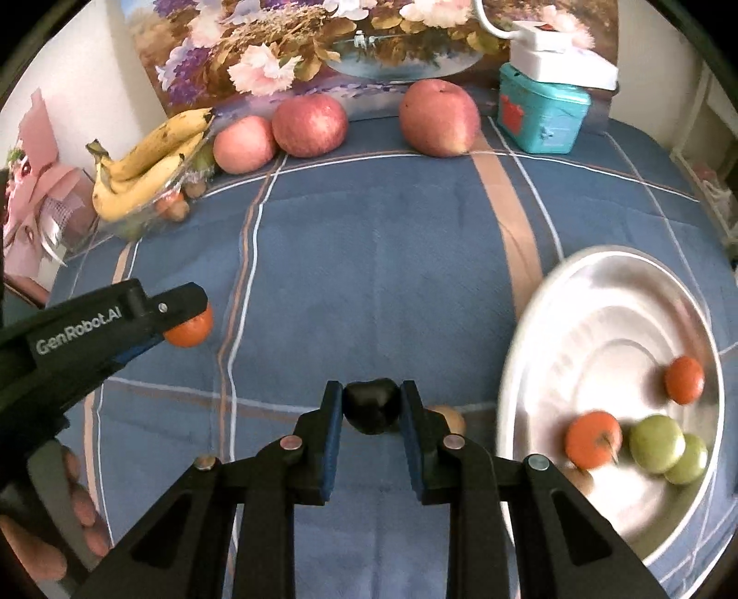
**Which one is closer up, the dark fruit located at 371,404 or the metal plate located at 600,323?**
the dark fruit

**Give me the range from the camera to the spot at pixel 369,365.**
Around 172 mm.

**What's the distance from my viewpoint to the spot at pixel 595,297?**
154 mm from the camera.

